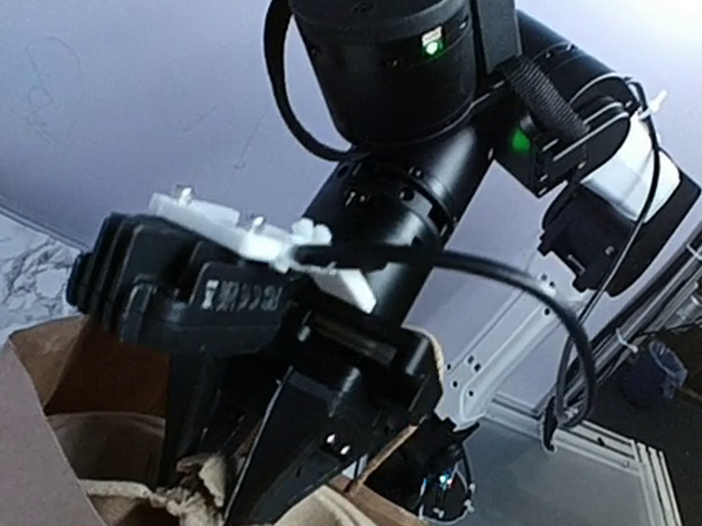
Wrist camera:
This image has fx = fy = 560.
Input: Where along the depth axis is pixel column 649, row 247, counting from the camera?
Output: roughly 41.1cm
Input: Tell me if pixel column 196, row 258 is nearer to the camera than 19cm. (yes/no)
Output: yes
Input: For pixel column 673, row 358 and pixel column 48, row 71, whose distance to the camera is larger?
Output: pixel column 673, row 358
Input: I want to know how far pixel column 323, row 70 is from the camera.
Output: roughly 17.7cm
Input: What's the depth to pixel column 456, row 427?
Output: roughly 51.6cm
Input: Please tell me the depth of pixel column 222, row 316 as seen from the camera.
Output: roughly 12.5cm
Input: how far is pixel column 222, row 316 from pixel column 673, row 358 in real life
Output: roughly 283.0cm
